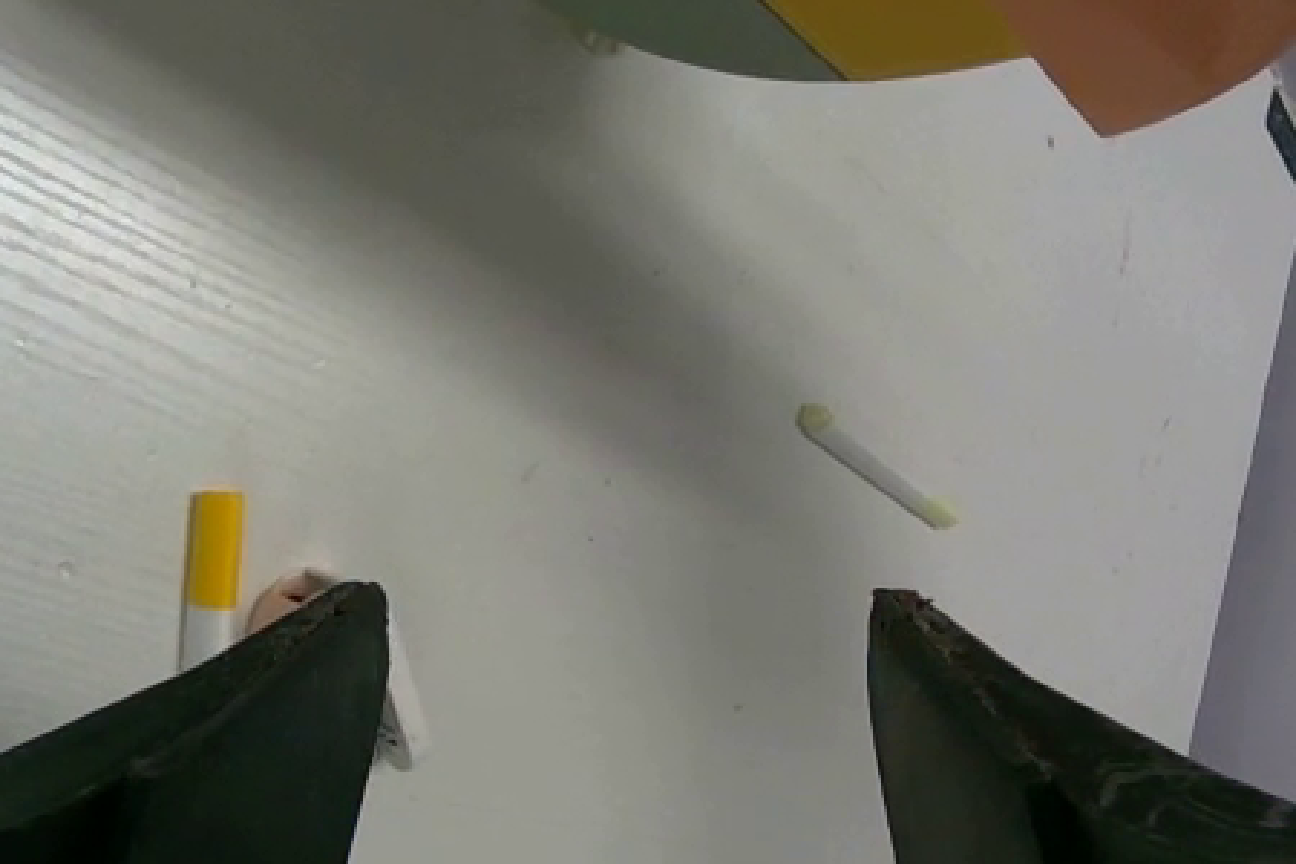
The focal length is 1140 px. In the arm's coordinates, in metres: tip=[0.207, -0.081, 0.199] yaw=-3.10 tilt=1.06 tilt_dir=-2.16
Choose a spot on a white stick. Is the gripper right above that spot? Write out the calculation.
White stick: at (816, 421)
Where the gripper would land: (89, 496)
Error right in the image ≈ 0.287 m
Error up in the image ≈ 0.008 m
Image right, in the arm's axes = (cos(yaw), sin(yaw)) = (cos(-3.10), sin(-3.10)) = (-0.999, -0.042)
Image up, in the arm's axes = (-sin(yaw), cos(yaw)) = (0.042, -0.999)
Move = error right · image right + error up · image up = 0.287 · (-0.999, -0.042) + 0.008 · (0.042, -0.999) = (-0.286, -0.020) m
New position = tip + move = (0.207, -0.081) + (-0.286, -0.020) = (-0.079, -0.101) m
Distance to move = √((-0.286)² + (-0.020)²) = 0.287 m
Lined up (within 0.02 m)? 0.287 ≥ 0.02, so no
